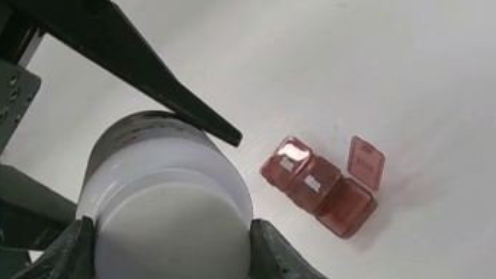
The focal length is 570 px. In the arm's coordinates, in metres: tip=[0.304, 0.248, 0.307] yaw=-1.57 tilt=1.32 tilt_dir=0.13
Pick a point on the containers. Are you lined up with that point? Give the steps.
Containers: pixel (323, 183)
Going straight down, the gripper lands at: (177, 233)
Error right in the image ≈ -0.024 m, ignoring height (the point only appears right of the landing spot because of the viewpoint)
Error up in the image ≈ 0.110 m
Image right, in the arm's axes = (cos(yaw), sin(yaw)) = (cos(-1.57), sin(-1.57)) = (0.001, -1.000)
Image up, in the arm's axes = (-sin(yaw), cos(yaw)) = (1.000, 0.001)
Move = error right · image right + error up · image up = -0.024 · (0.001, -1.000) + 0.110 · (1.000, 0.001) = (0.110, 0.024) m
New position = tip + move = (0.304, 0.248) + (0.110, 0.024) = (0.414, 0.272) m
Distance to move = √(0.110² + 0.024²) = 0.113 m
Lined up (within 0.02 m)? 0.113 ≥ 0.02, so no
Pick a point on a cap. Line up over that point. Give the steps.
Cap: pixel (170, 255)
Going straight down, the gripper lands at: (177, 233)
Error right in the image ≈ 0.004 m
Error up in the image ≈ -0.009 m
Image right, in the arm's axes = (cos(yaw), sin(yaw)) = (cos(-1.57), sin(-1.57)) = (0.001, -1.000)
Image up, in the arm's axes = (-sin(yaw), cos(yaw)) = (1.000, 0.001)
Move = error right · image right + error up · image up = 0.004 · (0.001, -1.000) + (-0.009) · (1.000, 0.001) = (-0.009, -0.004) m
New position = tip + move = (0.304, 0.248) + (-0.009, -0.004) = (0.295, 0.244) m
Distance to move = √((-0.009)² + (-0.004)²) = 0.010 m
Lined up before moving (within 0.02 m)? 0.010 < 0.02, so yes
